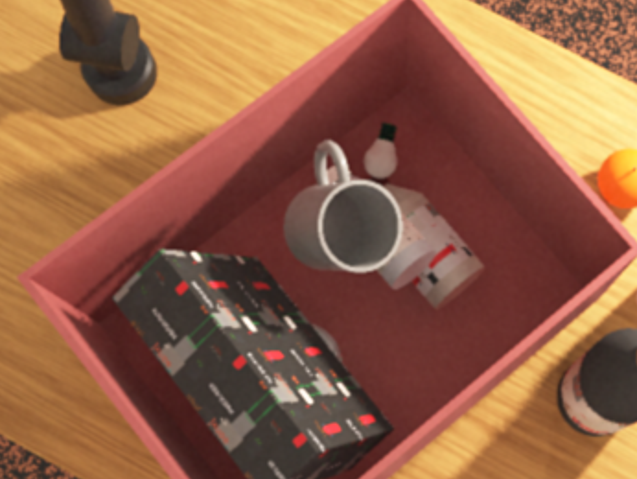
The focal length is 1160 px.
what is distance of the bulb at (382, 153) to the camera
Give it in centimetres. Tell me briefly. It's 110.2 centimeters away.
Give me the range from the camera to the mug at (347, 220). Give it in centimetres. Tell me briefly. Around 104.4 centimeters.
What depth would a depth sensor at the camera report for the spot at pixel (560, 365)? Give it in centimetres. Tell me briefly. Maybe 111.7 centimeters.
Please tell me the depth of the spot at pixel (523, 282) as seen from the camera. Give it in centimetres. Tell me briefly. Around 113.6 centimeters.
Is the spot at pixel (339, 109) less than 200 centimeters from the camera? Yes.
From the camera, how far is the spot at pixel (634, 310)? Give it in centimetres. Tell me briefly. Its depth is about 112.5 centimeters.
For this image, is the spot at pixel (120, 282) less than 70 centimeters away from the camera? No.
